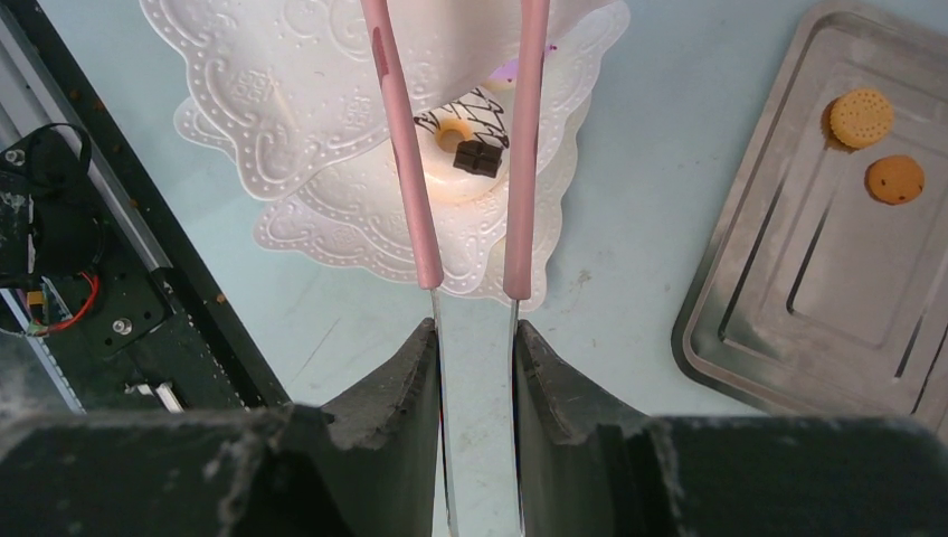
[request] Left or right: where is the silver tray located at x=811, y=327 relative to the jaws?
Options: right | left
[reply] right
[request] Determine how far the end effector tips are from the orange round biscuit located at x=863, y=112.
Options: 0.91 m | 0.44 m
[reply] 0.44 m
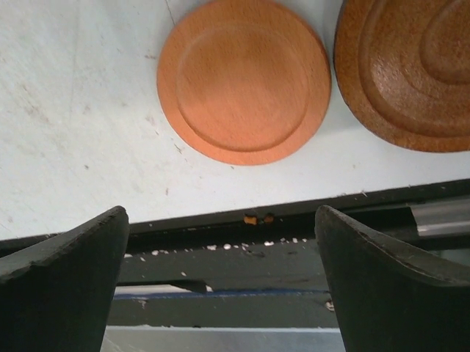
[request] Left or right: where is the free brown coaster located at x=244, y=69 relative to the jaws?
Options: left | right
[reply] right
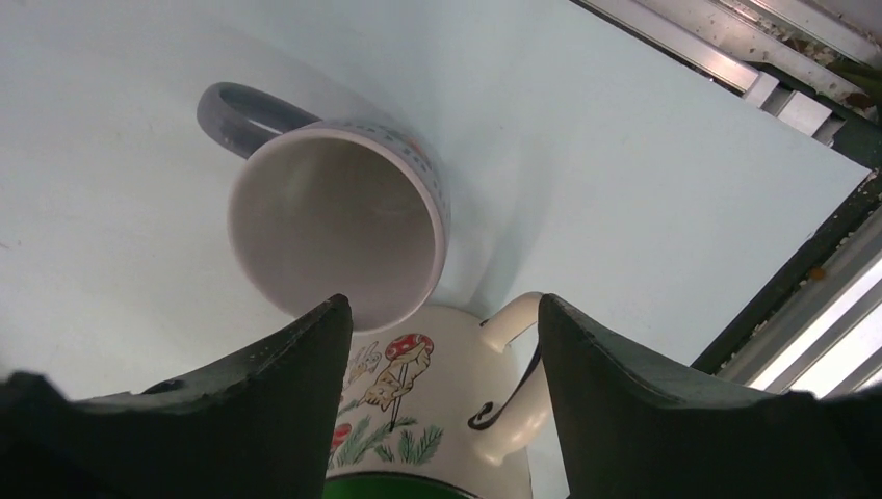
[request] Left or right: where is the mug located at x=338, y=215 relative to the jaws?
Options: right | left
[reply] left
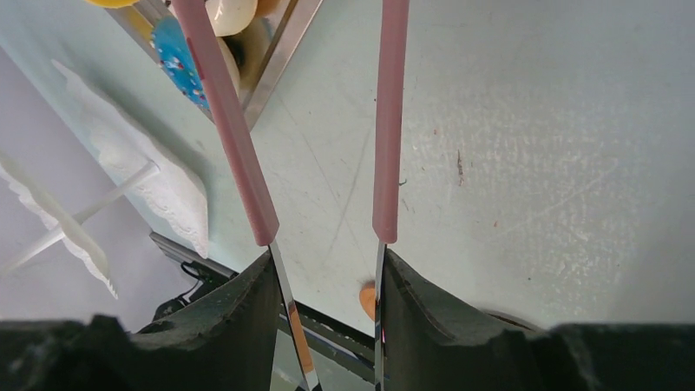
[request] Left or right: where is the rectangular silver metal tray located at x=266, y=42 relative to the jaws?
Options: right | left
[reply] left
